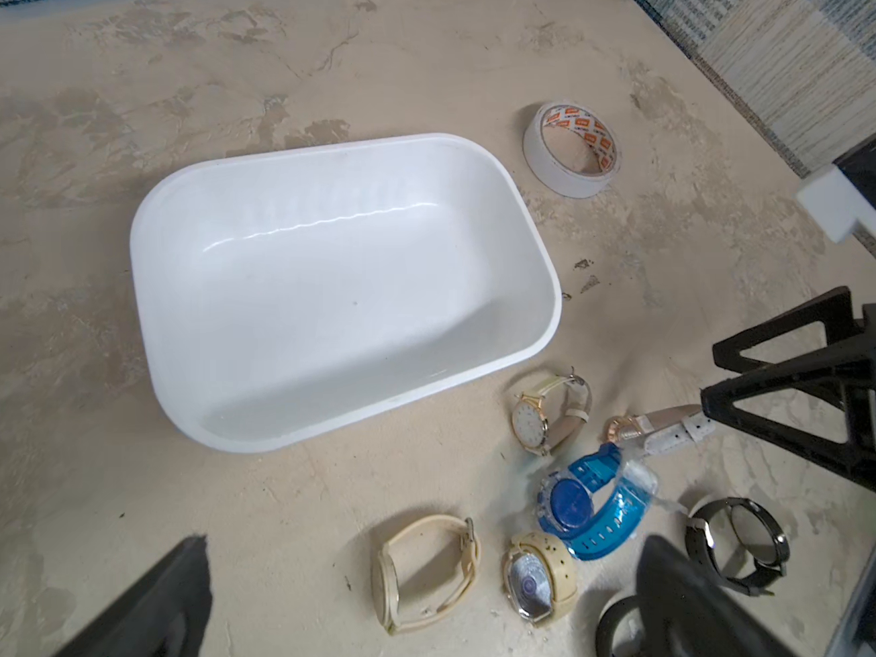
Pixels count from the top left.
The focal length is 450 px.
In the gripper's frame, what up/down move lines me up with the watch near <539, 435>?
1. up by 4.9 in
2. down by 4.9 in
2
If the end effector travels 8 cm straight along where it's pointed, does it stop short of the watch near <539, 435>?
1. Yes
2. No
1
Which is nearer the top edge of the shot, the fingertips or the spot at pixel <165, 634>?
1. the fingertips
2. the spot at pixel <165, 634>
1
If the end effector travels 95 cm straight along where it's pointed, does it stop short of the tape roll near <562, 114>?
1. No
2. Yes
1
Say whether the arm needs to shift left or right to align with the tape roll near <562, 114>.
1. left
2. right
2
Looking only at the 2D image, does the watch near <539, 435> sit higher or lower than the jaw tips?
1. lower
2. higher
2
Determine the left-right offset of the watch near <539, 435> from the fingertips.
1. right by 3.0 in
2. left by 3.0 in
1
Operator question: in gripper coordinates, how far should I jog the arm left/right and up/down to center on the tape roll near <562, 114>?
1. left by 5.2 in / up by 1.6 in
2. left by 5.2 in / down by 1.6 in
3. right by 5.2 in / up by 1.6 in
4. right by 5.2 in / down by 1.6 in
3
